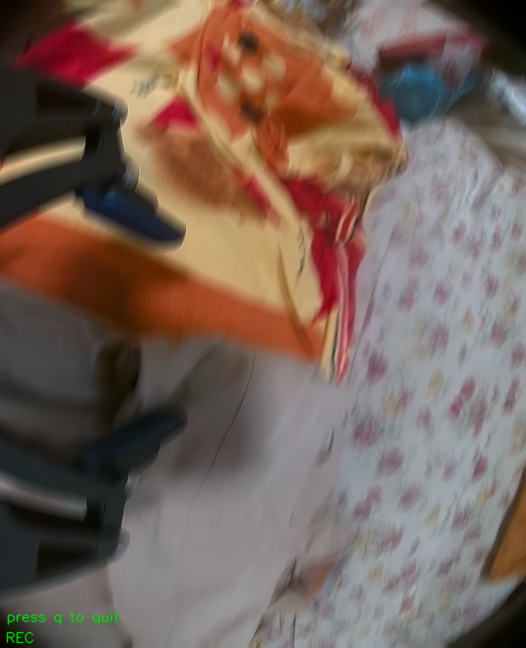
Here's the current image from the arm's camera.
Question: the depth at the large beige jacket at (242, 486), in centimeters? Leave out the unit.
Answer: 14.5

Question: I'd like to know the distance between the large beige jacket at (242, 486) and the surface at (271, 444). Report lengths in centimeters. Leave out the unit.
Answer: 3.6

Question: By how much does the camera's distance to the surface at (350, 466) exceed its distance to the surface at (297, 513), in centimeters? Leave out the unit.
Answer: 5.5

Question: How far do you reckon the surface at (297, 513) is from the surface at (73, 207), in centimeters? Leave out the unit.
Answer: 29.3

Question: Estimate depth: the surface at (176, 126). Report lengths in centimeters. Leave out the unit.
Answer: 15.7

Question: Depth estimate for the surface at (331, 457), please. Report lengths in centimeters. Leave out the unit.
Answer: 20.7

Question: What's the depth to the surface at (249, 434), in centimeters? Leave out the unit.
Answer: 14.1

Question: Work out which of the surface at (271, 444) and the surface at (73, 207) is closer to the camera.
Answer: surface at (73, 207)

